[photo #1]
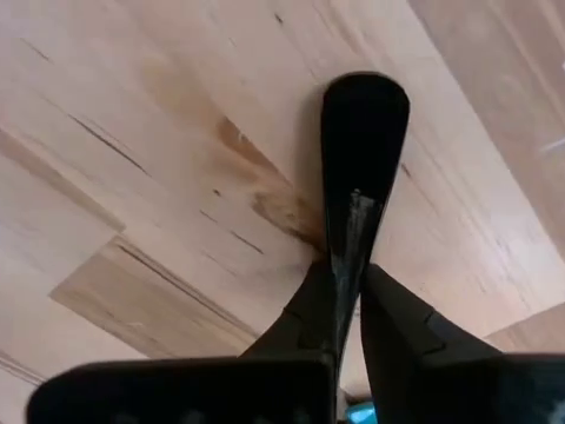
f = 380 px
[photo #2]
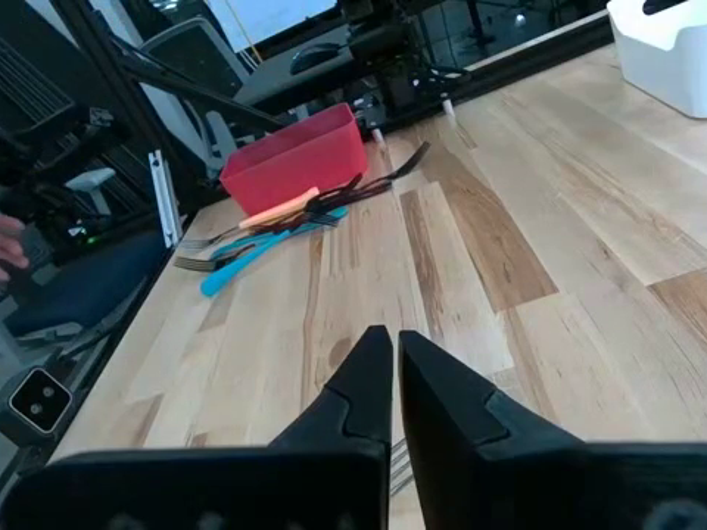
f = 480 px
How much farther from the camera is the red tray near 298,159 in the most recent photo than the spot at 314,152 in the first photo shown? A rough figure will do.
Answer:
50 centimetres.
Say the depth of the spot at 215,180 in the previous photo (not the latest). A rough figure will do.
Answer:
Around 10 centimetres.
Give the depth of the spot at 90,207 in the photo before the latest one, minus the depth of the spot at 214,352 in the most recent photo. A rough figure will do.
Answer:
-30 centimetres.
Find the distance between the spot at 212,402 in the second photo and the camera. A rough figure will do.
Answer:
Around 35 centimetres.
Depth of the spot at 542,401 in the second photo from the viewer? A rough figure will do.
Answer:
Around 25 centimetres.
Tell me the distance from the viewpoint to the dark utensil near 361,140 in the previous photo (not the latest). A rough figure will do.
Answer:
Around 8 centimetres.
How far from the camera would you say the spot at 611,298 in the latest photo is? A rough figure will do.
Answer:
Around 28 centimetres.
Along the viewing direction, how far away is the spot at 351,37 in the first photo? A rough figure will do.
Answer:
Around 7 centimetres.
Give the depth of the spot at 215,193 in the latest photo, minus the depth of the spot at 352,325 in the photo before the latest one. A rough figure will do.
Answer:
67 centimetres.
